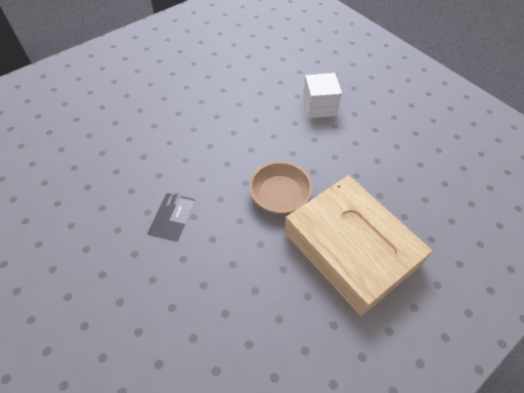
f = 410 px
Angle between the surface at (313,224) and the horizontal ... 0 degrees
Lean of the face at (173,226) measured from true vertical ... 90 degrees
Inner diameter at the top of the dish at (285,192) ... 98 mm
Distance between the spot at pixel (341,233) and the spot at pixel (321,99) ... 293 mm
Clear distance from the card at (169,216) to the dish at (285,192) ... 97 mm
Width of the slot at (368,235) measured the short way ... 35 mm
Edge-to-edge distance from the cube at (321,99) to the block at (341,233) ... 183 mm
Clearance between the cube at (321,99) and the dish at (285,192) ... 141 mm
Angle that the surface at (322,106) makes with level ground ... 90 degrees
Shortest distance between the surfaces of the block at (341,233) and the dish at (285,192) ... 9 mm
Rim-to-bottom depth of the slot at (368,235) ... 6 mm
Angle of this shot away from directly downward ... 34 degrees
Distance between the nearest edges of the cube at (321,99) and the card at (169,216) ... 287 mm
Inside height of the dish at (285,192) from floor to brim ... 20 mm
